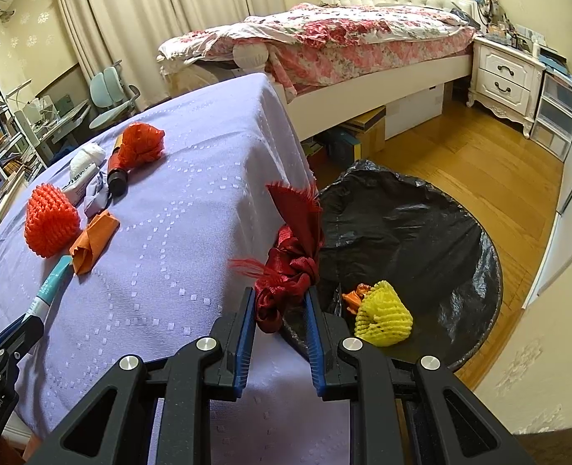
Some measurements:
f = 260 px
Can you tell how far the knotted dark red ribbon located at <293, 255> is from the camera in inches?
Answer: 5.1 in
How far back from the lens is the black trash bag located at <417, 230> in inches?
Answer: 12.5 in
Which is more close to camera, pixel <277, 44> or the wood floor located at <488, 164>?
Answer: Pixel <277, 44>
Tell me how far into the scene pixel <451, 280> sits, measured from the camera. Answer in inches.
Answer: 10.2 in
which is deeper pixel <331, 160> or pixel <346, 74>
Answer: Pixel <331, 160>
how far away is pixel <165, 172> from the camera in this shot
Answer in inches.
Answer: 8.3 in
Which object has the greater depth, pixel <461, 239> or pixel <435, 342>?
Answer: Pixel <461, 239>
